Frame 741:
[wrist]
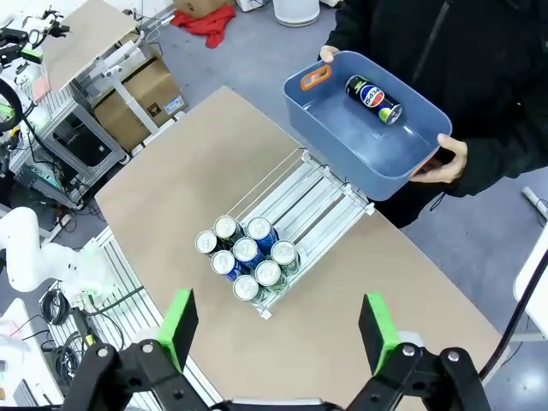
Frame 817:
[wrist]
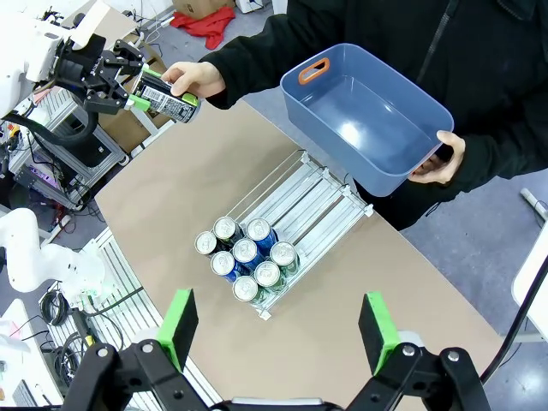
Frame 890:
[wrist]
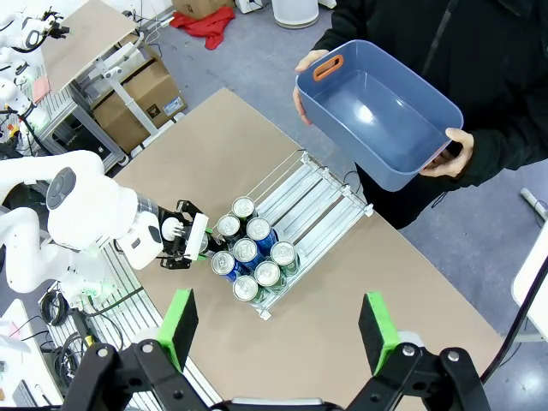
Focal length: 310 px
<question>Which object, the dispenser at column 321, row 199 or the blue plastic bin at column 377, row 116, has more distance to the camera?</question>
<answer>dispenser</answer>
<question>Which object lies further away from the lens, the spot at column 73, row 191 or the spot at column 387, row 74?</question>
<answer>spot at column 387, row 74</answer>
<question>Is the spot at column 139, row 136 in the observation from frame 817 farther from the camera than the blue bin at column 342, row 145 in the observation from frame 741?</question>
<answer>yes</answer>
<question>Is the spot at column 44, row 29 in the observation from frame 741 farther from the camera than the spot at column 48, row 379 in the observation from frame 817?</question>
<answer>yes</answer>
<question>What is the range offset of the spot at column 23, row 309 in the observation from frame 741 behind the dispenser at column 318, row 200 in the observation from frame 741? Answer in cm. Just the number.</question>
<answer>13.7</answer>
